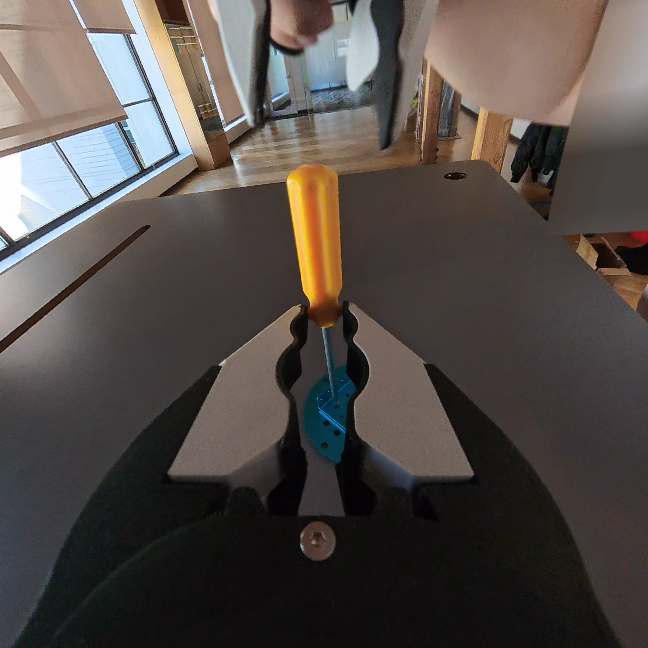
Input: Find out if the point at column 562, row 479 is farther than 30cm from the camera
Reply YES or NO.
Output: NO.
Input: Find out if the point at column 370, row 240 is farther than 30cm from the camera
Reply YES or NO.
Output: YES.
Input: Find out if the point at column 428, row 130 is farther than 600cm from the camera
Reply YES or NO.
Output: NO.
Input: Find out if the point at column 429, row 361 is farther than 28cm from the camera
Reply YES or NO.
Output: NO.
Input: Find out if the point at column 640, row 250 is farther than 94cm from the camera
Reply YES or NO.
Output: YES.
